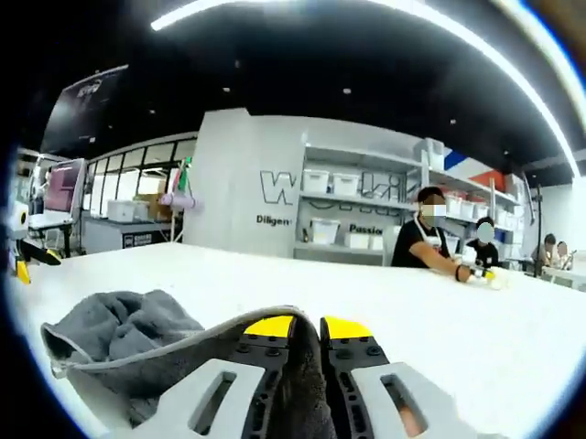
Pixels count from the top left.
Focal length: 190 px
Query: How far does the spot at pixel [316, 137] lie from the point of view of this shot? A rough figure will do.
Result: ~9 ft
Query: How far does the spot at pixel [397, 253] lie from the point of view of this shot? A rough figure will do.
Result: ~4 ft
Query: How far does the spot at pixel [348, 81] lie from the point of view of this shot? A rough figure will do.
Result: ~6 ft
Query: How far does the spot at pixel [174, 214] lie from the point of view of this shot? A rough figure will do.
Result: ~7 ft
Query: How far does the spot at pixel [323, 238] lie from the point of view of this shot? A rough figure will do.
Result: ~7 ft
